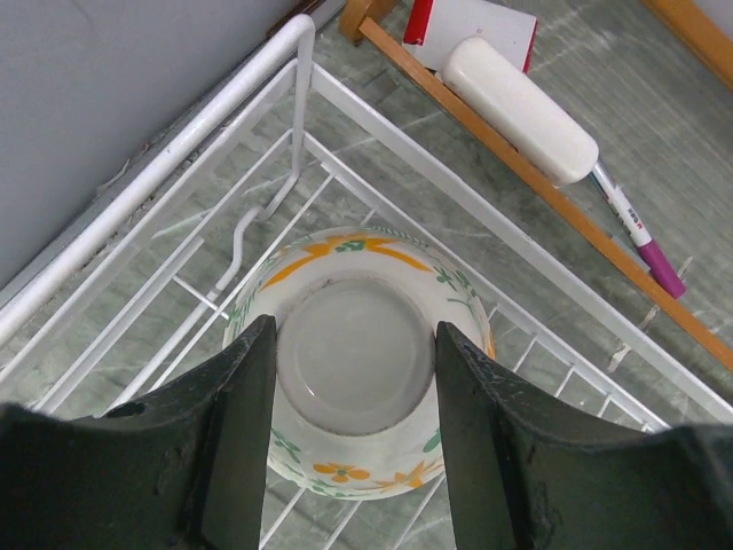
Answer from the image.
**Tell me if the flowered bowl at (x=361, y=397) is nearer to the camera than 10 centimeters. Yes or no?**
no

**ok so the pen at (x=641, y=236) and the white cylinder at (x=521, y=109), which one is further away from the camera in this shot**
pen

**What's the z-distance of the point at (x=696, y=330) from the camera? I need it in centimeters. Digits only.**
26.8

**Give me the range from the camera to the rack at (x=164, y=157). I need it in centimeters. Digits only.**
11.4

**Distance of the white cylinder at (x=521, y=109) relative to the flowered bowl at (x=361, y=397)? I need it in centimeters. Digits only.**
19.0

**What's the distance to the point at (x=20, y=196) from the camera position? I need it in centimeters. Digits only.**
21.0

